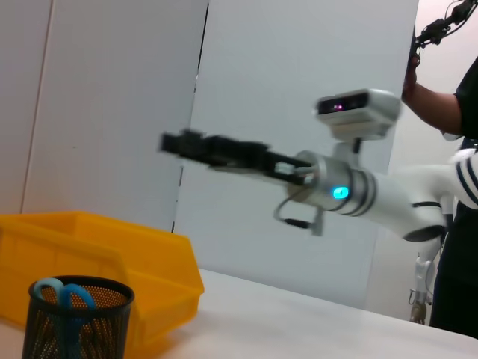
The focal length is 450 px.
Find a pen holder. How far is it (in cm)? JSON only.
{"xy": [77, 332], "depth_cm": 33.5}
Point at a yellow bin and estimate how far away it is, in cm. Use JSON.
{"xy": [48, 244], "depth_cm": 49.6}
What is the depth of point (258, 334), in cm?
61.1
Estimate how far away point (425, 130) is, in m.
2.25
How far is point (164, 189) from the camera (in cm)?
88.2
